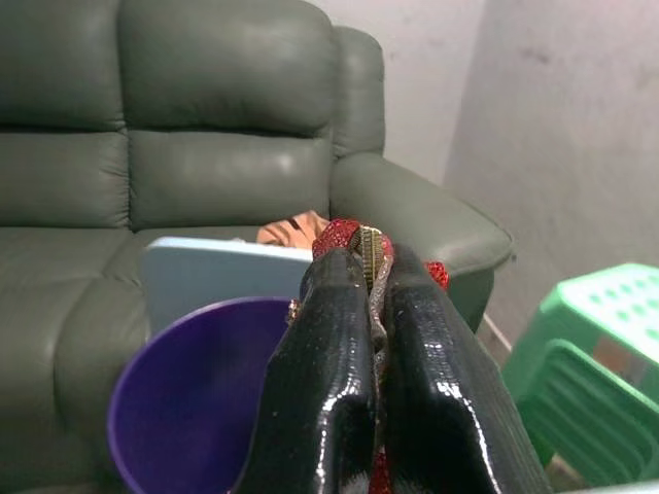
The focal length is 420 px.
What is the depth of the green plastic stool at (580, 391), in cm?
60.9
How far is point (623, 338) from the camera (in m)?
0.530
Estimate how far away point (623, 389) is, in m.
0.527
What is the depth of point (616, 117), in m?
0.887
